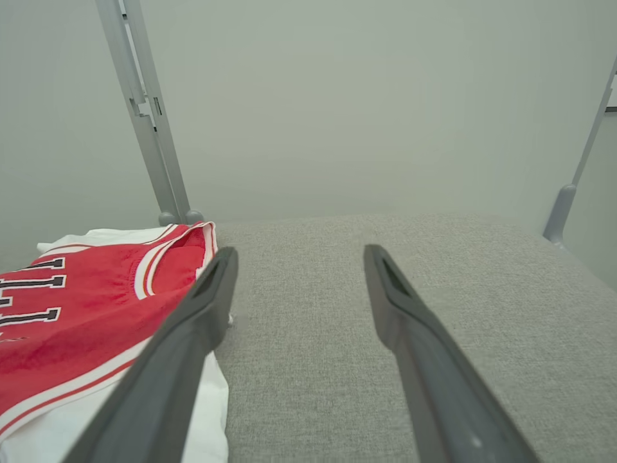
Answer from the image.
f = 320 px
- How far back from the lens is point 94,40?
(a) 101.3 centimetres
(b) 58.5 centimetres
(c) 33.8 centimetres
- b
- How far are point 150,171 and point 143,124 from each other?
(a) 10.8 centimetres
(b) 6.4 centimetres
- a
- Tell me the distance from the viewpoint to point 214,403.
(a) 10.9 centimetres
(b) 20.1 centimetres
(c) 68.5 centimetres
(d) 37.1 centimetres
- b
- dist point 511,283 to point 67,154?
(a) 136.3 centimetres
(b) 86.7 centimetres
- b
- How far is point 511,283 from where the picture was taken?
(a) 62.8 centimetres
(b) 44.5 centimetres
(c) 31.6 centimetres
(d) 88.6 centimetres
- c
